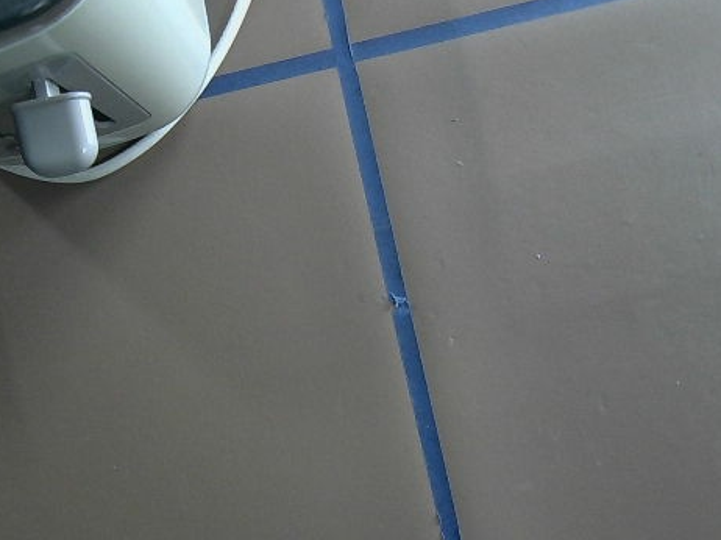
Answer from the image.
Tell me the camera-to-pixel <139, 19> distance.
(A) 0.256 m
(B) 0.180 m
(A) 0.256 m
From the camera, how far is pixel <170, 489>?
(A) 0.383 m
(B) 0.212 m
(A) 0.383 m
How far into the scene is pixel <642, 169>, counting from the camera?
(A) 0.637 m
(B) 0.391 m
(B) 0.391 m
